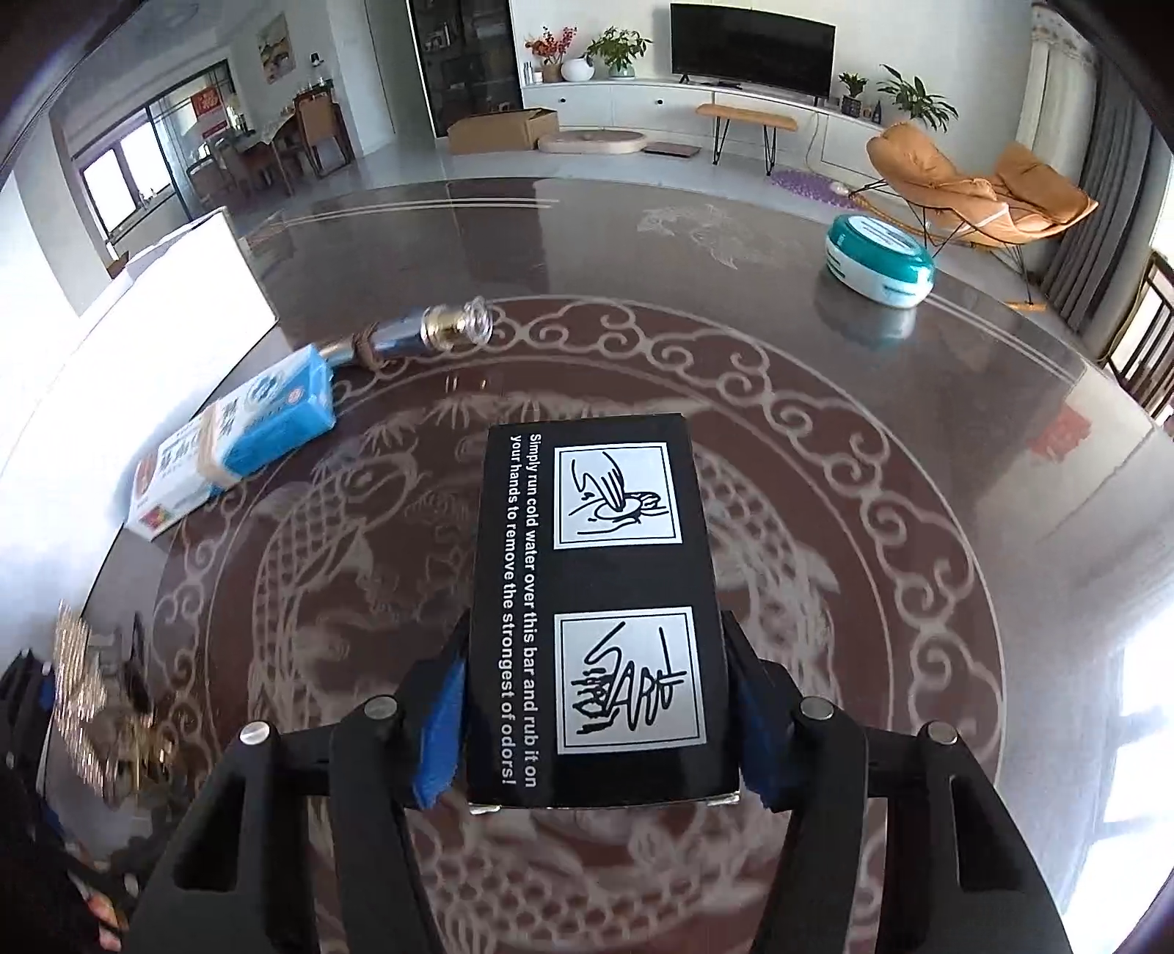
### Measure the width of the black box from the image. [centimeters]
5.3 centimetres.

### Is the worktop nearer the camera than the black box, or is it the reverse?
The black box.

### Compute the norm of the vector from the black box at (599,610) to the worktop at (844,470). [centimeters]
11.5 centimetres.

